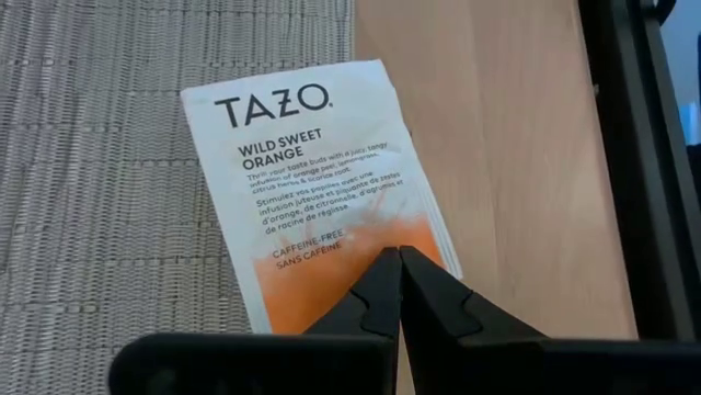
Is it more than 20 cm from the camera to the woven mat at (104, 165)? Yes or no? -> no
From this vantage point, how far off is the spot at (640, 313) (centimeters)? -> 11.2 cm
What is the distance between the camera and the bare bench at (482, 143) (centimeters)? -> 11.6 cm
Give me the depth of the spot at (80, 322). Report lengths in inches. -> 3.7 in
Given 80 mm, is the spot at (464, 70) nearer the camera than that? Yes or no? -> no
